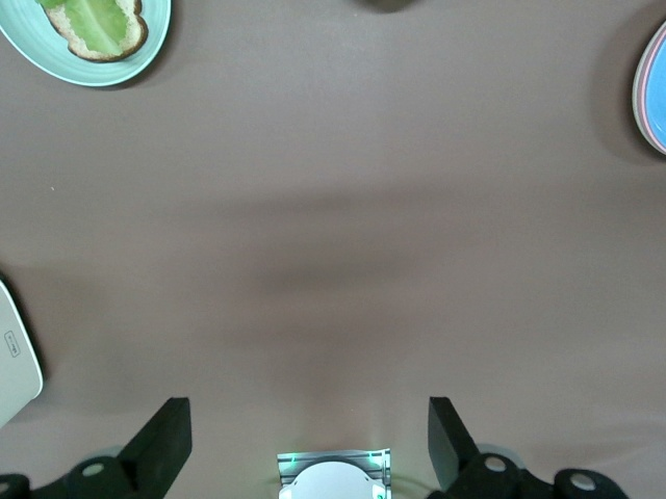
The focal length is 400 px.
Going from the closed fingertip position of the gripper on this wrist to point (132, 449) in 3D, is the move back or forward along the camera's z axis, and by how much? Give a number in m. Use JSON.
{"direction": "back", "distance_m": 0.049}

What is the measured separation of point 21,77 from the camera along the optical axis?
0.48m

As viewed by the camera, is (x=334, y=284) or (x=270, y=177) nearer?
(x=270, y=177)

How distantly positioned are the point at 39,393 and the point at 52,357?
0.06 meters

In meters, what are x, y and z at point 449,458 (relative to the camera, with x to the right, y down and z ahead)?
(0.034, 0.062, 0.121)

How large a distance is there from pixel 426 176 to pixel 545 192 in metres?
0.17

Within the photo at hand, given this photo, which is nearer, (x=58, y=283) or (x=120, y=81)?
(x=120, y=81)

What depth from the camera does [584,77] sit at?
490 millimetres

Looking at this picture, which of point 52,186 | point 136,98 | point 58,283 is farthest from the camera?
point 58,283

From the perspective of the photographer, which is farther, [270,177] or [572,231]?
[572,231]

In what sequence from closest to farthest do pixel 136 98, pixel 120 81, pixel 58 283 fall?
pixel 120 81, pixel 136 98, pixel 58 283

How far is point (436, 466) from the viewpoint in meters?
0.14

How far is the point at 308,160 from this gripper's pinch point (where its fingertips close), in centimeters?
39.8

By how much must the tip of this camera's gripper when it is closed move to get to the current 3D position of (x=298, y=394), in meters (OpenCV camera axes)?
(-0.051, 0.163, 0.482)

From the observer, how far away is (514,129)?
51.0cm

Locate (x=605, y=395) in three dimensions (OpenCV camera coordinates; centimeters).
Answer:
(44.2, 23.3, 65.7)

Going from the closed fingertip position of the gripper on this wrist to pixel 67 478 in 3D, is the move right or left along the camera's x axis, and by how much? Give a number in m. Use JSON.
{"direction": "left", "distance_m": 0.058}

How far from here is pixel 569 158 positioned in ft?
1.72

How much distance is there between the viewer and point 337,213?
54.2 centimetres

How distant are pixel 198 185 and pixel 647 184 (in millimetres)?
599

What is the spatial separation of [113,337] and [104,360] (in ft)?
0.15

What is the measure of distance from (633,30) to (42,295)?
0.85 m

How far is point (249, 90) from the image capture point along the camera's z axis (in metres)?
0.49

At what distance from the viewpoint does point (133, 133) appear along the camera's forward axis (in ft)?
1.65

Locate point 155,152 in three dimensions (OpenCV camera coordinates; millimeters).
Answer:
(-231, -130, 512)

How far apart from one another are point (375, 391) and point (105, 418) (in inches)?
17.52

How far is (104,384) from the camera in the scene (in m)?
0.63
